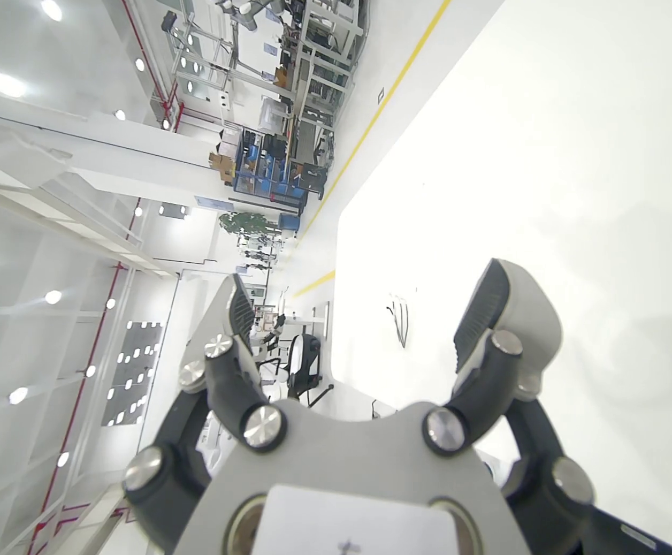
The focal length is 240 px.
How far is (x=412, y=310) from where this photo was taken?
430mm

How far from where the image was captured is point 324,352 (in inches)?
124.27

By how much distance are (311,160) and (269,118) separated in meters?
0.953

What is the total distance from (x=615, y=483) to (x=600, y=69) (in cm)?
34.9

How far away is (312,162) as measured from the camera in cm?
417.1

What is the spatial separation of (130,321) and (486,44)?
7.746 m

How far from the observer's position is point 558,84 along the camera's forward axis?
0.714ft

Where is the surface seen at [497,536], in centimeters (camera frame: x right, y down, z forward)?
(3.1, 4.8, 4.6)

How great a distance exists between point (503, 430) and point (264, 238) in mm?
6418

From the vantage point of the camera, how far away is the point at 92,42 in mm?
4003

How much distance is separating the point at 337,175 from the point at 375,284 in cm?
326.7

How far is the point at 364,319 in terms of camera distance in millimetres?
616

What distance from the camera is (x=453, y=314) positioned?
33.5 centimetres

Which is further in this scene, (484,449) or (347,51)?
(347,51)

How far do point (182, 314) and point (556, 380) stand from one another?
24.420 feet

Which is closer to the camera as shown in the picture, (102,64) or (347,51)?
(347,51)

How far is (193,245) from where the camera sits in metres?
6.530

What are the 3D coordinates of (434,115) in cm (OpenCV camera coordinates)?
(18.8, -31.1, 41.5)

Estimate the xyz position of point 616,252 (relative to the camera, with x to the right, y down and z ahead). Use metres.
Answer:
(0.229, -0.020, 0.174)

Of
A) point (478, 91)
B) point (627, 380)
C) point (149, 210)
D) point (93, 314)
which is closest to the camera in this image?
point (627, 380)

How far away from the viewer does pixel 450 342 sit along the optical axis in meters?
0.336

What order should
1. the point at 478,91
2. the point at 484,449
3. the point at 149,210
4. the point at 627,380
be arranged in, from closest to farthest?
the point at 627,380 → the point at 484,449 → the point at 478,91 → the point at 149,210

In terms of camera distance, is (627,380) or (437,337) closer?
(627,380)
